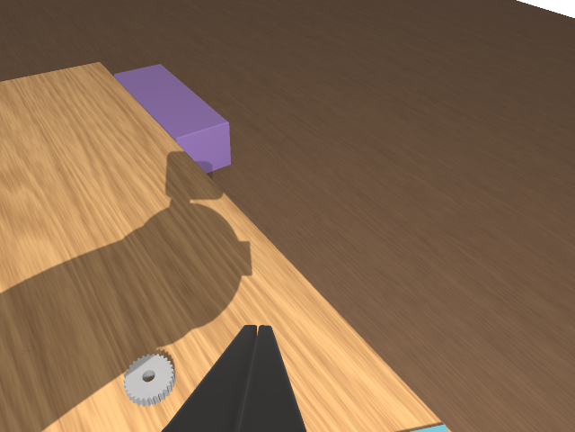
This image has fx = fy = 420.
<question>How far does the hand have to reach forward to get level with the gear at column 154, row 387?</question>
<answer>176 millimeters ahead.</answer>
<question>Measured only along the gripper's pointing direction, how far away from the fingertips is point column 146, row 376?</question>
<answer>191 millimeters more.</answer>
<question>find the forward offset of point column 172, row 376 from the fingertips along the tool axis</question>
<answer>Around 185 millimeters forward.</answer>
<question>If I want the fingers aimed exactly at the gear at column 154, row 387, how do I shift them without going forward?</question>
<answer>It needs 100 millimeters left and 129 millimeters down.</answer>
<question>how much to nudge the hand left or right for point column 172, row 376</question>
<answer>It comes to 88 millimeters left.</answer>
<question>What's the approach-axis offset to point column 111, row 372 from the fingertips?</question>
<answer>196 millimeters in the pointing direction.</answer>
